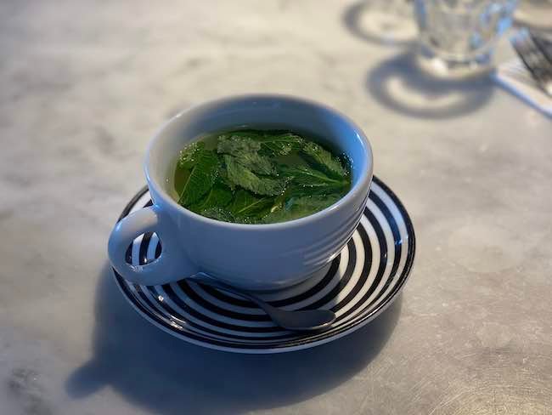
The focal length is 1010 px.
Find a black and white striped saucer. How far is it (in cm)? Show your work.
Position in the image: (330, 289)
Opposite edges: (142, 315), (412, 261)
Apparent size = sqrt((412 - 142)**2 + (315 - 261)**2) = 275 px
Actual size ~ 13.6 cm
Distance from the camera = focal length * actual size / apparent size = 1010 * 13.6 / 275 = 49.9 cm
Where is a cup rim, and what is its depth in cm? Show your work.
Position in the image: (278, 224)
Opposite edges: (143, 167), (373, 167)
Apparent size = 373 - 143 = 230 px
Actual size ~ 10.9 cm
Distance from the camera = focal length * actual size / apparent size = 1010 * 10.9 / 230 = 47.9 cm
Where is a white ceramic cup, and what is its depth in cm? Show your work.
Position in the image: (241, 240)
Opposite edges: (111, 255), (371, 153)
Apparent size = sqrt((371 - 111)**2 + (255 - 153)**2) = 279 px
Actual size ~ 13.4 cm
Distance from the camera = focal length * actual size / apparent size = 1010 * 13.4 / 279 = 48.5 cm
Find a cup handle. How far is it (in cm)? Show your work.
Position in the image: (159, 266)
Opposite edges: (118, 222), (183, 277)
Apparent size = sqrt((183 - 118)**2 + (277 - 222)**2) = 85 px
Actual size ~ 4.1 cm
Distance from the camera = focal length * actual size / apparent size = 1010 * 4.1 / 85 = 48.7 cm
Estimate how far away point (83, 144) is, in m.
0.659
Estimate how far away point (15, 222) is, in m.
0.586
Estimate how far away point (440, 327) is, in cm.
50.4
